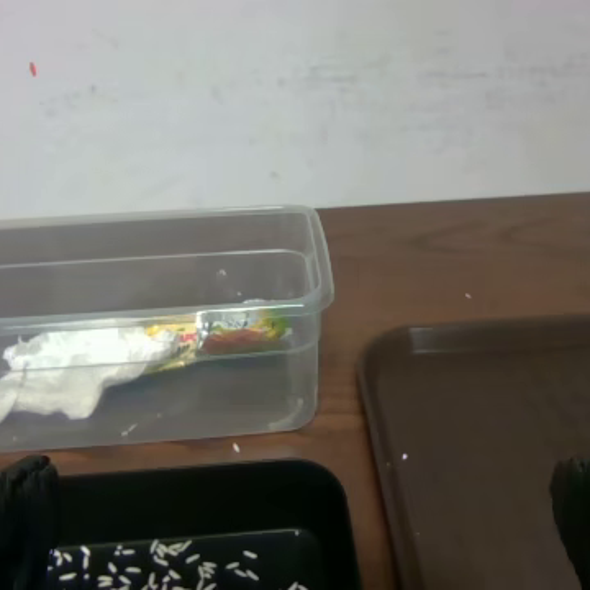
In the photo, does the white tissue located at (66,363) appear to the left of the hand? yes
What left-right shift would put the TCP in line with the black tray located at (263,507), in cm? 2.0 to the left
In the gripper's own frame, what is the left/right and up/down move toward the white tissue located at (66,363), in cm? 12.3 to the left, then 8.0 down
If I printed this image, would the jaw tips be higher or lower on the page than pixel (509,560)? higher
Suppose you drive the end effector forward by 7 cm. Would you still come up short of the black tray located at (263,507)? yes
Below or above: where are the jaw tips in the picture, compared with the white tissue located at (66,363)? below
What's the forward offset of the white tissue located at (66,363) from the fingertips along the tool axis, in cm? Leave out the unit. 16.0
